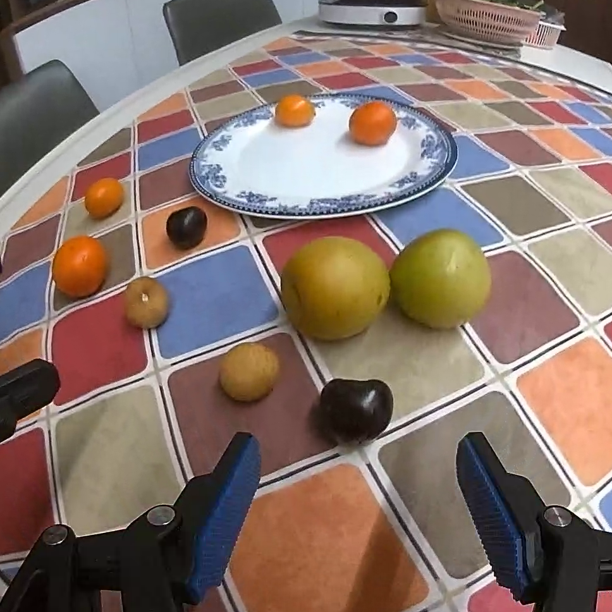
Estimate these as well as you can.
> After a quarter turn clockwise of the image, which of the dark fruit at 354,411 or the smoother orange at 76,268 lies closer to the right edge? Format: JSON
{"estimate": "the smoother orange"}
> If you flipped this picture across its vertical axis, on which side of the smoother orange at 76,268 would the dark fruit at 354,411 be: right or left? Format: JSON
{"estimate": "left"}
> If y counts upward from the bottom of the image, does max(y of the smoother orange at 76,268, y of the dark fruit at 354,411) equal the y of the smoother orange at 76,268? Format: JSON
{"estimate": "yes"}
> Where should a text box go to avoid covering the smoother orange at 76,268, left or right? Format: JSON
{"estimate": "right"}
